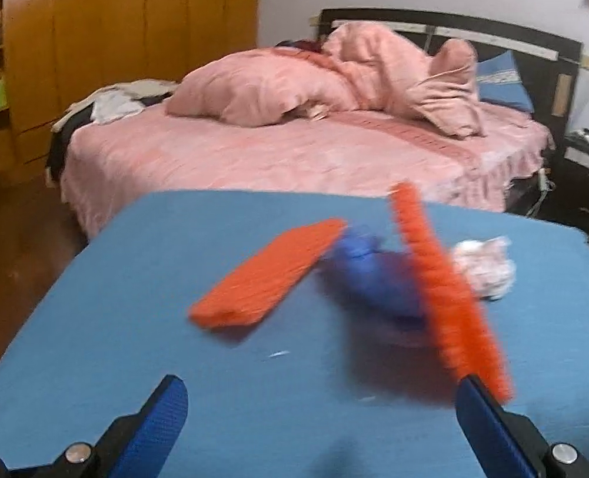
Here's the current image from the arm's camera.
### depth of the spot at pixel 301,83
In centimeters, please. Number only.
94.2

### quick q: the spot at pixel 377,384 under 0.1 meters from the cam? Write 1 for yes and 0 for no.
0

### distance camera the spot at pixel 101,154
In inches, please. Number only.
35.3

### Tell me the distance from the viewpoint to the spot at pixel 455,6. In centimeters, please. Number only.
184.0

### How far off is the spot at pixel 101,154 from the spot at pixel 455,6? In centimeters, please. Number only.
223.3

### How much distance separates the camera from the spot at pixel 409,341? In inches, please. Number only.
8.9

